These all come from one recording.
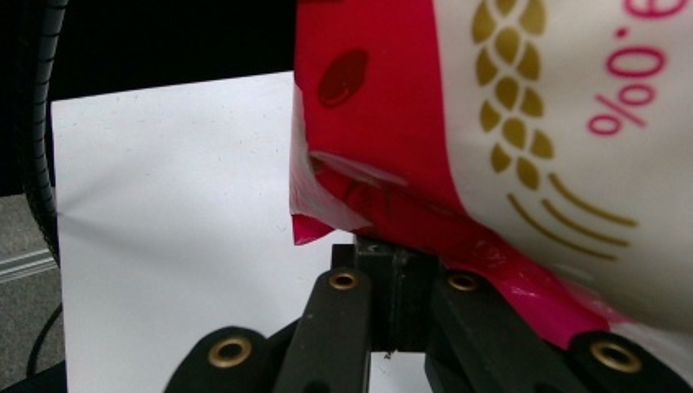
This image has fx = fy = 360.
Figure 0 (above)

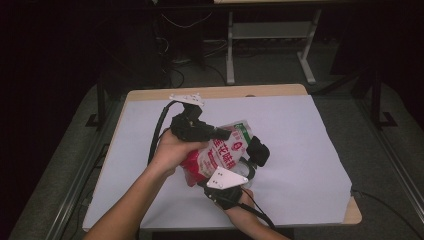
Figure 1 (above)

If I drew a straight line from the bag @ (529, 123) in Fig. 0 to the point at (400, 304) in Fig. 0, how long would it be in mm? The bag @ (529, 123) in Fig. 0 and the point at (400, 304) in Fig. 0 are 48mm apart.
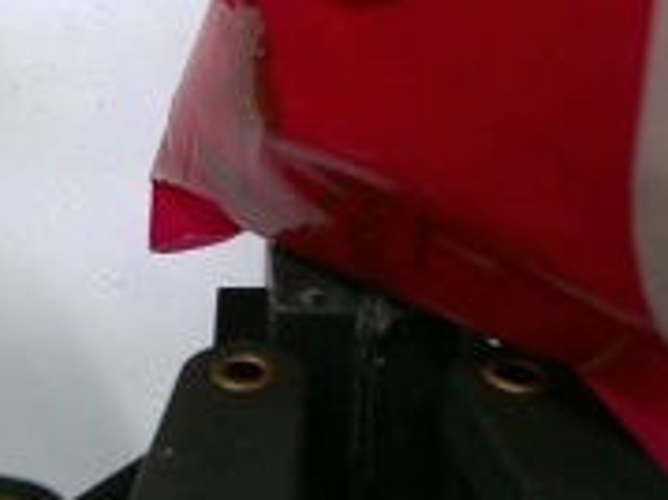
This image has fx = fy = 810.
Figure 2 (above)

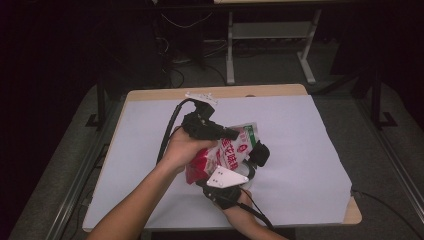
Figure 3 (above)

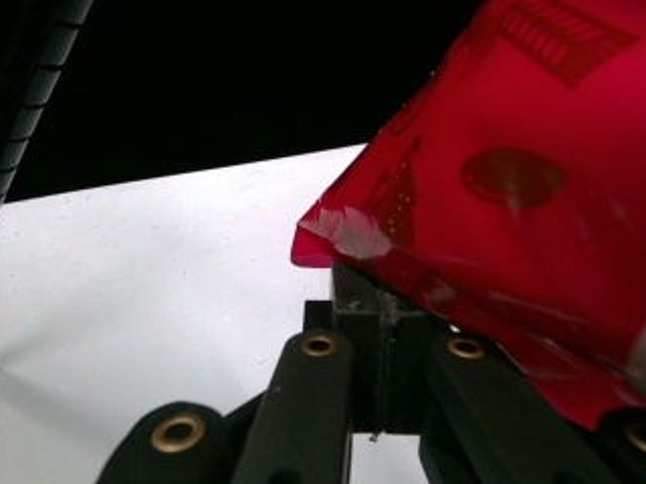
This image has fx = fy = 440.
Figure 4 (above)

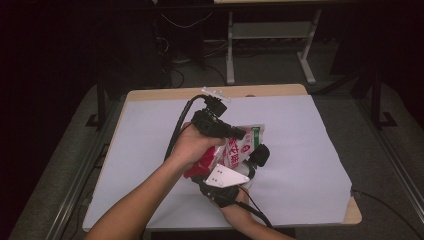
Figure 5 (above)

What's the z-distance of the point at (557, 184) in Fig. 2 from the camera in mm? From where the picture was taken, the point at (557, 184) in Fig. 2 is about 71mm away.
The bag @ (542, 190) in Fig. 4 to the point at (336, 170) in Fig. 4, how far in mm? The actual distance between the bag @ (542, 190) in Fig. 4 and the point at (336, 170) in Fig. 4 is close to 378mm.
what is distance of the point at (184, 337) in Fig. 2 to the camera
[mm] The estimated depth of the point at (184, 337) in Fig. 2 from the camera is 205mm.
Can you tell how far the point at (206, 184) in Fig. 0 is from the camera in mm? The point at (206, 184) in Fig. 0 sits 252mm from the camera.
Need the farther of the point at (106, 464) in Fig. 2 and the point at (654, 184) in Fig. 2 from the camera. From the camera's viewpoint, the farther of the point at (106, 464) in Fig. 2 and the point at (654, 184) in Fig. 2 is the point at (106, 464) in Fig. 2.
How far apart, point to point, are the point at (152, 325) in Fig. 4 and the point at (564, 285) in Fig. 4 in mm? A straight line from the point at (152, 325) in Fig. 4 to the point at (564, 285) in Fig. 4 would be 228mm long.
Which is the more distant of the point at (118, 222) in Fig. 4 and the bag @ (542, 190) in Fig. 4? When the point at (118, 222) in Fig. 4 and the bag @ (542, 190) in Fig. 4 are compared by camera distance, the farther is the point at (118, 222) in Fig. 4.
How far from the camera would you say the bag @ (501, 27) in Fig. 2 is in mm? The bag @ (501, 27) in Fig. 2 lies at roughly 66mm from the camera.
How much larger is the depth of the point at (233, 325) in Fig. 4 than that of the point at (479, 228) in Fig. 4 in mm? Subtracting the depth of the point at (479, 228) in Fig. 4 from that of the point at (233, 325) in Fig. 4 gives 179mm.
